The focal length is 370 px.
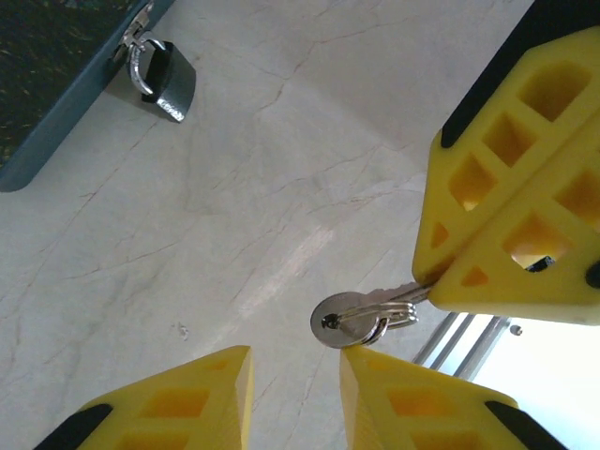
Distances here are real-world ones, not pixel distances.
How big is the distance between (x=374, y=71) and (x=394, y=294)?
0.227 meters

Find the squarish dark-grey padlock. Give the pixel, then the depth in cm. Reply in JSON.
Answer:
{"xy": [167, 77], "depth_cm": 17.6}

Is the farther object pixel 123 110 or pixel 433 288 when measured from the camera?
pixel 123 110

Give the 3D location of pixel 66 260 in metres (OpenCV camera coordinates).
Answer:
(-0.117, 0.017, 0.186)

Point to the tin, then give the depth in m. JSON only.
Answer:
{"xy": [56, 56], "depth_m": 0.118}

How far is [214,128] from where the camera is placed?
218 millimetres

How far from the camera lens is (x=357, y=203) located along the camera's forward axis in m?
0.272

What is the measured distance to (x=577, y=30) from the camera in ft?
0.227

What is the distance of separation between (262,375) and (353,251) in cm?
10.7

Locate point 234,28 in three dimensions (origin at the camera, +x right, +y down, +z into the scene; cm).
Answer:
(-3.6, -11.9, 22.1)

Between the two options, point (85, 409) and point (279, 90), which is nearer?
point (85, 409)

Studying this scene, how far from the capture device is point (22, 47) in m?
0.114

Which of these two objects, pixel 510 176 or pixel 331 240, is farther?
pixel 331 240

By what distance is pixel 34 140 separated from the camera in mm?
119

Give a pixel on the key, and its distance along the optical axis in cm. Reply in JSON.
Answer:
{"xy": [354, 317], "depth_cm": 9.0}

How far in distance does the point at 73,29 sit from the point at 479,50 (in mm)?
330

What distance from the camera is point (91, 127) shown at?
0.617ft

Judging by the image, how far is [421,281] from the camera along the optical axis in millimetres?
93

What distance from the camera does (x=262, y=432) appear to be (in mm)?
245

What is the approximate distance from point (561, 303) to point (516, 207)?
20 millimetres
